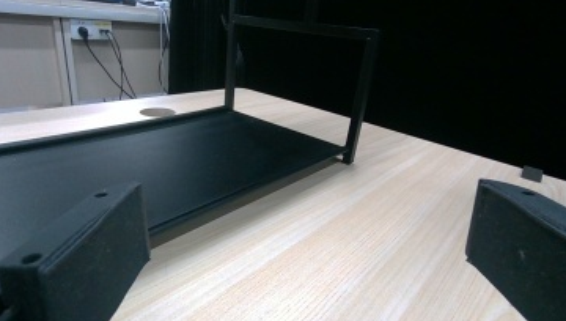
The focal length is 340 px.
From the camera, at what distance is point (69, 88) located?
149.2 cm

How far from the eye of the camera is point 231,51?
464 millimetres

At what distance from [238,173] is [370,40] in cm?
18.5

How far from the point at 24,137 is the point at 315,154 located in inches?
12.34

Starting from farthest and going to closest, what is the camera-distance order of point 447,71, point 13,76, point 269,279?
point 13,76, point 447,71, point 269,279

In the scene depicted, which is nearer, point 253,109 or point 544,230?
point 544,230

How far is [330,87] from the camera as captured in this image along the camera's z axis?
1.277m

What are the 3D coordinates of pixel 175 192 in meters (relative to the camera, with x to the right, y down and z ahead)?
(-0.086, 0.026, 0.272)

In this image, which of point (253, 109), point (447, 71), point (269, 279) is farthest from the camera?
point (447, 71)

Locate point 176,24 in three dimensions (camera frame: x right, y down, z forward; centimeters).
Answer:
(-44.4, -56.9, 143.2)

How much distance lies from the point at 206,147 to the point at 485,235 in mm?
308

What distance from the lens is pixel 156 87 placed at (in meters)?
1.822

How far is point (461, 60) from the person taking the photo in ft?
3.330

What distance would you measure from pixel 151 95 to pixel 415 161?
1675 millimetres

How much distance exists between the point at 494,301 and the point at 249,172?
0.209 m

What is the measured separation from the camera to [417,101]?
1.110 meters

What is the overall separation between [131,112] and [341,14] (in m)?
0.960

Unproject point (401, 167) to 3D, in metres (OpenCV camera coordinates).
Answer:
(0.137, 0.008, 0.395)

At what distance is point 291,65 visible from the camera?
53.74 inches

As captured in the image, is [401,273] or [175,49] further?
[175,49]

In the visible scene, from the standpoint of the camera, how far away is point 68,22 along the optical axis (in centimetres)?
141.3

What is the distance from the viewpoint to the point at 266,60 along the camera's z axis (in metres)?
1.437

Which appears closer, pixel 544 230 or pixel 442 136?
pixel 544 230
